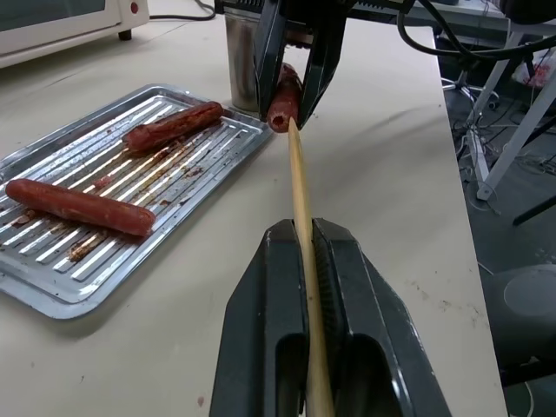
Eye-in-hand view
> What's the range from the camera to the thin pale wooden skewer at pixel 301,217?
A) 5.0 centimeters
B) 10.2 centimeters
B
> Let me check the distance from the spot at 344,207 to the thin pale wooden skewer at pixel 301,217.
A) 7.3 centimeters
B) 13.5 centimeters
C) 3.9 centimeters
B
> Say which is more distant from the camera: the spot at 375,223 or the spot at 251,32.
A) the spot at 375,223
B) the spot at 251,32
B
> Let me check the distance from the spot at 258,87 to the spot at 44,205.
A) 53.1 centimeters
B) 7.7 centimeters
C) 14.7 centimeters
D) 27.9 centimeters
C
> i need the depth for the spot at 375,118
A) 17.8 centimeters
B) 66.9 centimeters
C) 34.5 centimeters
C
